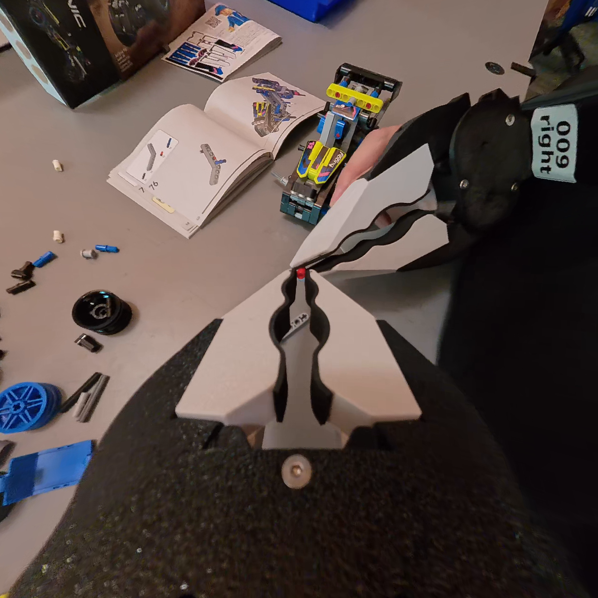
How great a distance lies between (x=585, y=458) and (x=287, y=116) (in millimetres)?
360

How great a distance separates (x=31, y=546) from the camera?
0.490ft

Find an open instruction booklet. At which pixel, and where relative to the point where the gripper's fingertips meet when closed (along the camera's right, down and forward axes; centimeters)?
(200, 162), offset (-9.7, -12.1, 9.5)

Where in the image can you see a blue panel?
[48,466]

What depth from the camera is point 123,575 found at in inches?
1.50

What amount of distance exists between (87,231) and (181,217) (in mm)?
81

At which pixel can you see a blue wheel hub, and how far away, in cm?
(24,406), 16.1 cm

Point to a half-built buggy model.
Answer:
(336, 142)

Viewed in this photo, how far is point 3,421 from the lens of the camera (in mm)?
160

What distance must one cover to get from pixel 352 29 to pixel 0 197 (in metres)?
0.533

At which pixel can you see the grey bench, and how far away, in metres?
[194,291], 0.220 metres

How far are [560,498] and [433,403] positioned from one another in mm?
128

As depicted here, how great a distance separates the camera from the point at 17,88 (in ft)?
0.893

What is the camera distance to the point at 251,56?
340 millimetres

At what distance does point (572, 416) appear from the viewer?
0.128 meters

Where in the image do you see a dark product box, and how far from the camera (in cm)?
(74,45), 24.3 cm

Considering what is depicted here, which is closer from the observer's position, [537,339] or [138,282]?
[537,339]

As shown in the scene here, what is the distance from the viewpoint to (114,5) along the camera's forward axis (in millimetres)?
256

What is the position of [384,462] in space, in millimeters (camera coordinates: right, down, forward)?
(18, 33, 52)

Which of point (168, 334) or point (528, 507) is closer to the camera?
point (528, 507)

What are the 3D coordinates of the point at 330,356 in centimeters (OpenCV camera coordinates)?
(1.0, 1.9, 8.1)

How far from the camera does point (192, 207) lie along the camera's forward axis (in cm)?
24.2

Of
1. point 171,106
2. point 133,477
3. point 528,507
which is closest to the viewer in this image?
point 133,477
